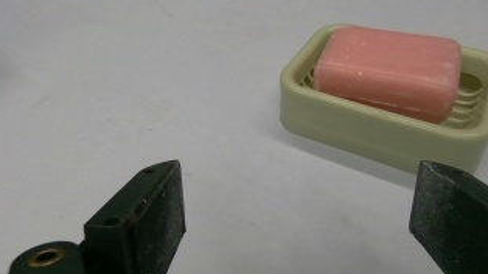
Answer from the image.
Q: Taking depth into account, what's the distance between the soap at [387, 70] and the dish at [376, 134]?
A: Close to 0.034 m.
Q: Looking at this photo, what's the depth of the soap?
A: Somewhere near 0.181 m.
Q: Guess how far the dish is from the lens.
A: It's 0.186 m away.
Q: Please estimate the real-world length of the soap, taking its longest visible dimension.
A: 0.075 m.
